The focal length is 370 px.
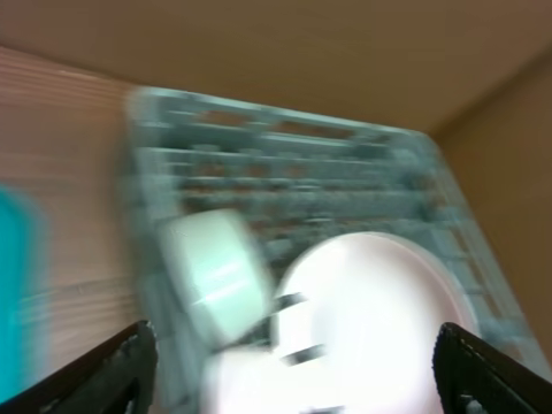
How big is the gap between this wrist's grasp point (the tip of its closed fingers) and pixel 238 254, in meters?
0.221

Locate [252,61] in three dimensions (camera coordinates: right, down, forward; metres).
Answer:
(-0.030, -0.189, 0.484)

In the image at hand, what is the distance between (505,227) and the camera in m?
0.610

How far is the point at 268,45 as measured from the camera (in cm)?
46.4

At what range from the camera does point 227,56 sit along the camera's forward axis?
469 mm

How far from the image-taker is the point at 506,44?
0.550 m

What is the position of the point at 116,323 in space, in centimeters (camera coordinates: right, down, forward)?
(-14.2, 10.4, 34.0)

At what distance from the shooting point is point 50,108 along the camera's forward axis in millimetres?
400

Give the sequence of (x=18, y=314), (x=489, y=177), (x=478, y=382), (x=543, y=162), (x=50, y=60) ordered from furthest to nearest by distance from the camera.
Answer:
(x=489, y=177), (x=543, y=162), (x=50, y=60), (x=18, y=314), (x=478, y=382)

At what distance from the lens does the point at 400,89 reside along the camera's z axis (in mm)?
595

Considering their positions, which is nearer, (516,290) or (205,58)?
(205,58)

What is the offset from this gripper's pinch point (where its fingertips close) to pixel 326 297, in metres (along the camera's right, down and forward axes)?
(0.047, 0.057, 0.281)

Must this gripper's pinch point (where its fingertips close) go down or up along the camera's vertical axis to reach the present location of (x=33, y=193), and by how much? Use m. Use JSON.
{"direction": "up", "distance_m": 0.047}

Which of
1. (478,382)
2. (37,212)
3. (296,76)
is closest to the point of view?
(478,382)

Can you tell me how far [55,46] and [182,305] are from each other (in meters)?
0.317

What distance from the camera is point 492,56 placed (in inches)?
22.36

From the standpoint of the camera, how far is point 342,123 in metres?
0.506

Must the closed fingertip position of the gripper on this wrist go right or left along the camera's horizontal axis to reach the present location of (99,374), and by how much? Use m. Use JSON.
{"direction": "left", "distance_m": 0.037}

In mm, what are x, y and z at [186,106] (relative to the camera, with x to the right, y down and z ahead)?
(-89, -101, 378)

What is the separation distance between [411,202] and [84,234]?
0.459 m

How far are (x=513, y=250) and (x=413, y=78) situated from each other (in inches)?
12.85

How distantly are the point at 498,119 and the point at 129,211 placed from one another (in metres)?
0.622

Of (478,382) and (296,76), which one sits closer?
(478,382)

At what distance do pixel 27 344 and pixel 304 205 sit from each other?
1.020ft

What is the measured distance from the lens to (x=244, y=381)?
0.274 meters

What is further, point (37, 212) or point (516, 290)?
point (516, 290)

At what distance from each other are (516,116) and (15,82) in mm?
718
